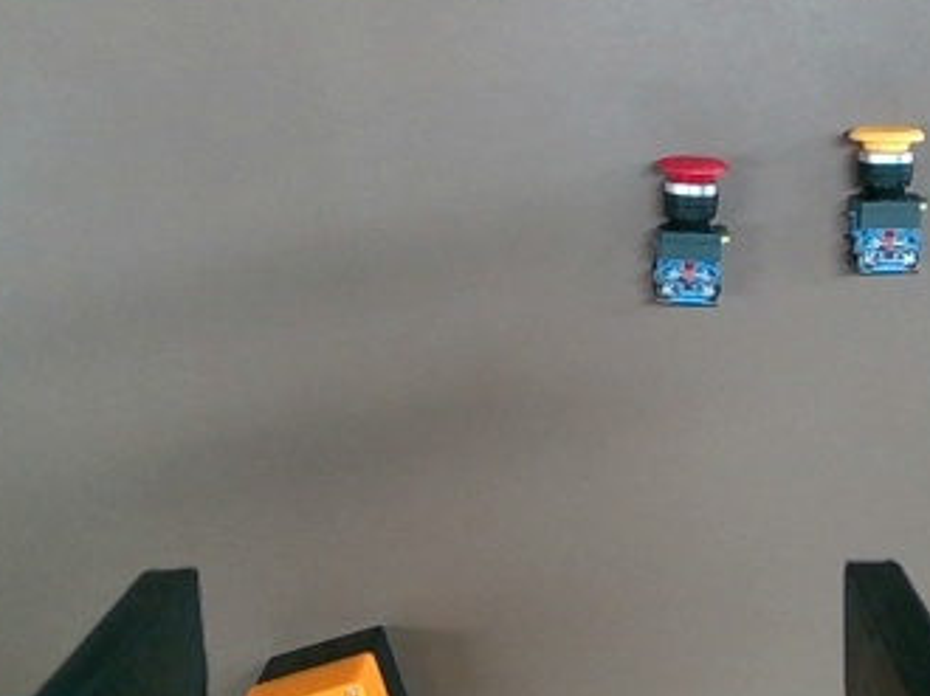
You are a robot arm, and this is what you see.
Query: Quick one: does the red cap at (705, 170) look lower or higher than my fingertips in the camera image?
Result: higher
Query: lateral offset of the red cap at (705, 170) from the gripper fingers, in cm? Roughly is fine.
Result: right by 7 cm
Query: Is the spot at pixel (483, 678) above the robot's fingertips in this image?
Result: no
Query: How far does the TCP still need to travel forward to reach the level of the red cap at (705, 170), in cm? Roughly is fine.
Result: about 42 cm
